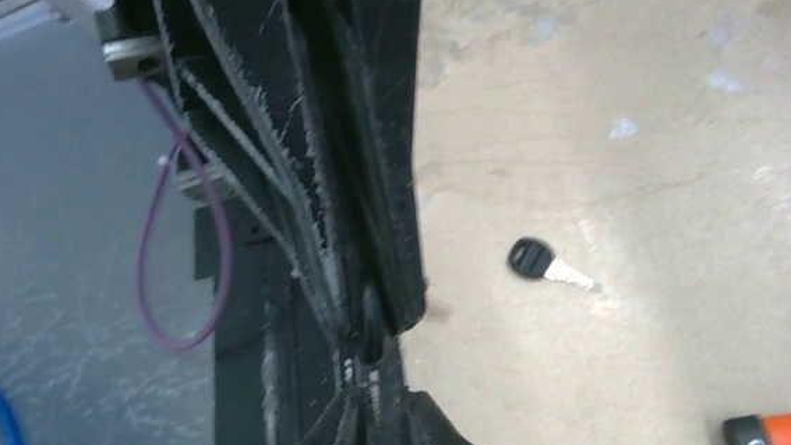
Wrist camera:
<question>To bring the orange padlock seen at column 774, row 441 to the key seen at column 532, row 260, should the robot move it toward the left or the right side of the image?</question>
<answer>left</answer>
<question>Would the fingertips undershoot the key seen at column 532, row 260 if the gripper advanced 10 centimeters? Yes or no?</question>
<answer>yes</answer>
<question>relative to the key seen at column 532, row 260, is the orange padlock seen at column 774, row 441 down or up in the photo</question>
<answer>down</answer>
